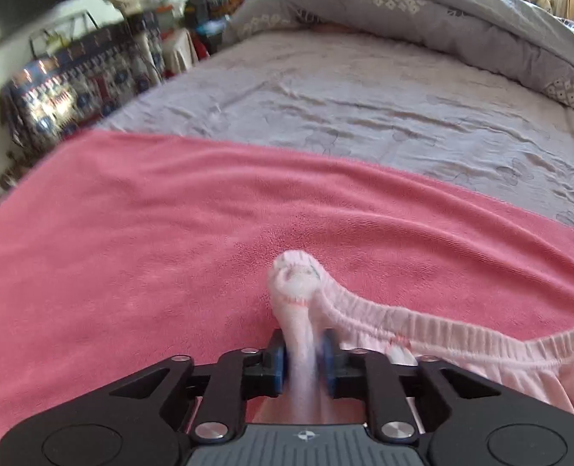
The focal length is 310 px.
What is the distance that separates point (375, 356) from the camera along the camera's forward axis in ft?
0.29

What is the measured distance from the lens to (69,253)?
9.46 inches

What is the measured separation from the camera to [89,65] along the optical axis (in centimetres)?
98.9

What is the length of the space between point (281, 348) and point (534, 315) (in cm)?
18.8

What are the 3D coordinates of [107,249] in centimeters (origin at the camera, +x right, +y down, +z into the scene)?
(-15.3, 1.1, 23.9)

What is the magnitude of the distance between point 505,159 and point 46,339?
48.7 cm

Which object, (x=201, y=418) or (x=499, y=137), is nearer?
(x=201, y=418)

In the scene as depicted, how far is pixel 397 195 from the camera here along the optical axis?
10.15 inches

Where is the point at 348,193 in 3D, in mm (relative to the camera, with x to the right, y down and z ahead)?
(51, -33, 259)

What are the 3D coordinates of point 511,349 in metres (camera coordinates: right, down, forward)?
(0.119, 0.060, 0.129)

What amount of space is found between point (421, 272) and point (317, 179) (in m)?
0.12

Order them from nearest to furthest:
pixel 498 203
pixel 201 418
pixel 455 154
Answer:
pixel 201 418 → pixel 498 203 → pixel 455 154

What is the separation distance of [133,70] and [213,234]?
1349 mm

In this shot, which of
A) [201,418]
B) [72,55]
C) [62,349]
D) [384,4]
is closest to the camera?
[201,418]

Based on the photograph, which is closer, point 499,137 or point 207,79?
point 499,137

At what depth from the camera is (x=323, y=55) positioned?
1.818ft

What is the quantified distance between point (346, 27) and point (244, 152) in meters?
0.59

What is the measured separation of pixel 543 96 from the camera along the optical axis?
18.07 inches

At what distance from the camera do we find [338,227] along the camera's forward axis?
0.23 m

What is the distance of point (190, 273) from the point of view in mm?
217

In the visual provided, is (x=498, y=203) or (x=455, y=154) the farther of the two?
(x=455, y=154)

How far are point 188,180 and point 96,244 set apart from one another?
0.10 meters

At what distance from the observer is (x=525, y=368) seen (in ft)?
0.39
